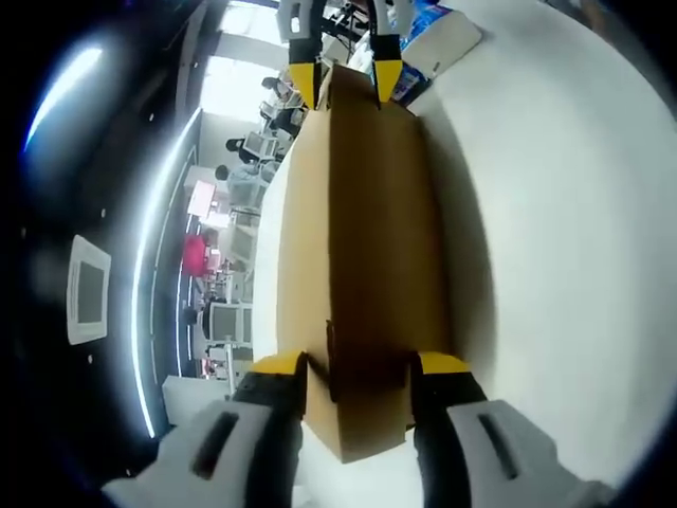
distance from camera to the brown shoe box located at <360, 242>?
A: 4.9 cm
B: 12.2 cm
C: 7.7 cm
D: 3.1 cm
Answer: B: 12.2 cm
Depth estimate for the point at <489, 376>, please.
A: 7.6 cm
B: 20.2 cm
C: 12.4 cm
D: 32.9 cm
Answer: C: 12.4 cm
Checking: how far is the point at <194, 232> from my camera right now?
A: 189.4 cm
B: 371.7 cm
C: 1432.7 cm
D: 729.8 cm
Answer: B: 371.7 cm
